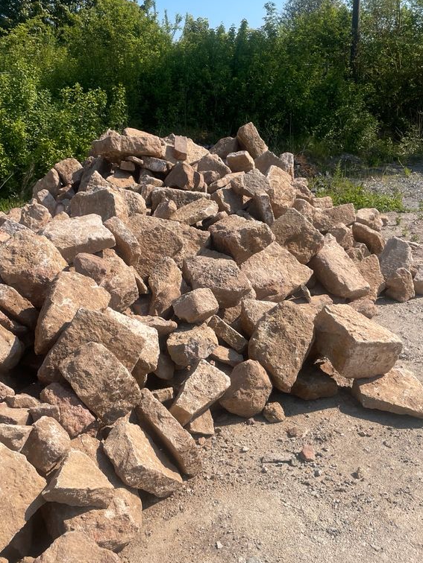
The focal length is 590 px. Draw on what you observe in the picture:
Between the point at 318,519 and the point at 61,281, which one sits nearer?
the point at 318,519

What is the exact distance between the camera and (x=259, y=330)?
11.8 feet

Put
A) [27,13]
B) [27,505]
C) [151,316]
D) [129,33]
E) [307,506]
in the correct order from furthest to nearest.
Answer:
[27,13] > [129,33] > [151,316] > [307,506] > [27,505]

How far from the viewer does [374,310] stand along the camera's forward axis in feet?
15.5

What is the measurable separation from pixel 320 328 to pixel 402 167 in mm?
8194

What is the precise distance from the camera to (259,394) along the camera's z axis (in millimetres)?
3433

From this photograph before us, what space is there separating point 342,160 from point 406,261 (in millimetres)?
6023

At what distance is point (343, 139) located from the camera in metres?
11.4

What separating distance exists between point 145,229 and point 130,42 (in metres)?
7.58

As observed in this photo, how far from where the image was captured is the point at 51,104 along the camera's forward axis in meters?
8.21

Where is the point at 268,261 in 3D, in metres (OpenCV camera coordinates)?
(0.42, -0.15, 4.36)

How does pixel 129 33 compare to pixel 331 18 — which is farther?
pixel 331 18

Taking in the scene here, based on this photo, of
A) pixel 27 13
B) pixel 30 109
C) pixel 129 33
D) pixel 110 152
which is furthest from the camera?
pixel 27 13

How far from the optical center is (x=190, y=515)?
282cm

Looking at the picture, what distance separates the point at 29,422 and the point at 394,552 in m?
1.75

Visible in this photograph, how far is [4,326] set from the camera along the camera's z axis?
3317 millimetres

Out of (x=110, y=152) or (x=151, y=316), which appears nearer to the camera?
(x=151, y=316)

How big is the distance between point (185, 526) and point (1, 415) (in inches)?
39.4

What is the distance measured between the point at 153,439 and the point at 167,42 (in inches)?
391

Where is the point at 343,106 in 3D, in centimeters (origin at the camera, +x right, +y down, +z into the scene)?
(255, -338, 1126)

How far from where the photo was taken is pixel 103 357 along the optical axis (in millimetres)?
2923

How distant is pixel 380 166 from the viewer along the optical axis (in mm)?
10963

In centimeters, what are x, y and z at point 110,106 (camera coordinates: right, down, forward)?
(-156, -270, 893)
